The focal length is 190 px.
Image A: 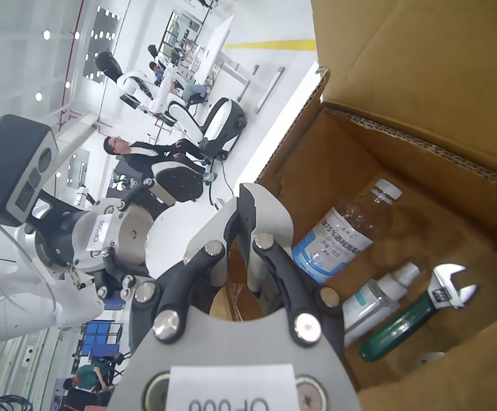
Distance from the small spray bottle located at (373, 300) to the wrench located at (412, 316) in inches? 1.7 inches.
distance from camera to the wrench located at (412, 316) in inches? 7.4 inches.
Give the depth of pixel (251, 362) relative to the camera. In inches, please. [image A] 2.0 inches.
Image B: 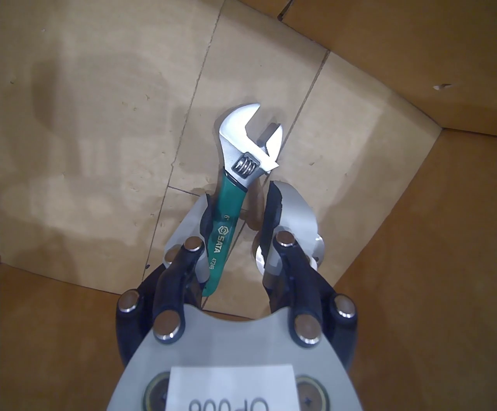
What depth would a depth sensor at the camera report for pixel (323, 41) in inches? 3.6 inches.
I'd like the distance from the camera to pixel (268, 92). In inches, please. 4.1 inches.
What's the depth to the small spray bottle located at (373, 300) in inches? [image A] 8.2 inches.
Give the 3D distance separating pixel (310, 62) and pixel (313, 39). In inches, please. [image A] 10.3 inches.
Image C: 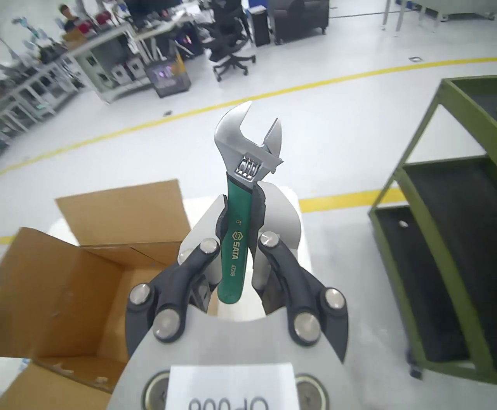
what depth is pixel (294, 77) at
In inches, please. 86.7 inches.
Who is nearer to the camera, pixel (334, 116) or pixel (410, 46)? Pixel (334, 116).
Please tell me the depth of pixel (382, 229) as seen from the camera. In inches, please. 33.5 inches.
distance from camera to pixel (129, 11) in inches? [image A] 178.2 inches.
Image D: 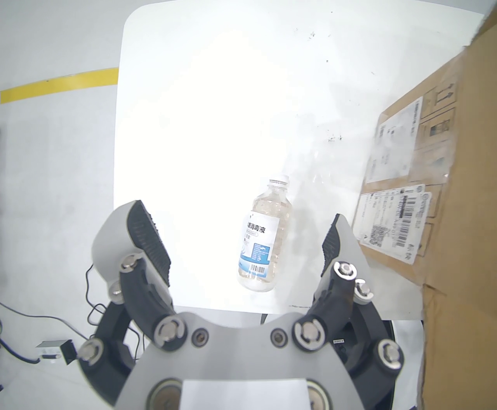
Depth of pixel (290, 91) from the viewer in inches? 12.9 inches.
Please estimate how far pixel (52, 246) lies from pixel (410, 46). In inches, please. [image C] 145.4 inches.
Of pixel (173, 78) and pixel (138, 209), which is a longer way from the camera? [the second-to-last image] Pixel (173, 78).
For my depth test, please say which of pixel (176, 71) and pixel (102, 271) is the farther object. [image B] Pixel (102, 271).
